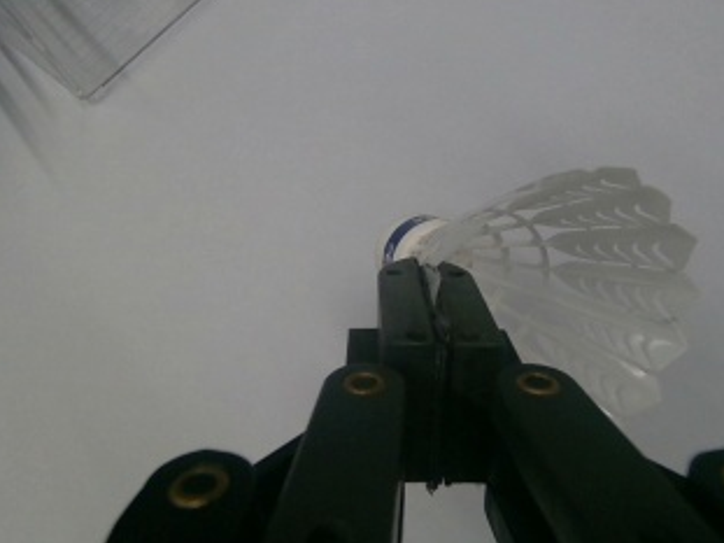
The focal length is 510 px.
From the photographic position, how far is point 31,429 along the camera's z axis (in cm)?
22.5

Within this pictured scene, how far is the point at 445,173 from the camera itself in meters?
0.210

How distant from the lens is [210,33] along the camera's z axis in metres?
0.274

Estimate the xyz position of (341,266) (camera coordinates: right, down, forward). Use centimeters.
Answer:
(-0.8, -0.2, 20.9)

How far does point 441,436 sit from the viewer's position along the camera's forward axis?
7.8 centimetres

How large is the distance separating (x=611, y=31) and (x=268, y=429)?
0.217 meters

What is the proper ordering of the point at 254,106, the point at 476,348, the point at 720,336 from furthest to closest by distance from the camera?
1. the point at 254,106
2. the point at 720,336
3. the point at 476,348

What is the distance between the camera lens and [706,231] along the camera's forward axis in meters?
0.175

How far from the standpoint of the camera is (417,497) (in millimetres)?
174

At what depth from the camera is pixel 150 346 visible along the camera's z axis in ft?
0.730

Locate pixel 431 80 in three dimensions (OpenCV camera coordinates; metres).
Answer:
(0.032, -0.086, 0.226)

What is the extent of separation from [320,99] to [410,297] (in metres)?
0.173

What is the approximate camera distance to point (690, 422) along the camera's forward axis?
0.159 m

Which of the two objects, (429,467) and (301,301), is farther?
(301,301)

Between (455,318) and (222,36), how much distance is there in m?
0.248

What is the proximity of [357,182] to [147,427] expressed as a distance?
5.29 inches

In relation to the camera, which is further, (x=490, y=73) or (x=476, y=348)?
(x=490, y=73)
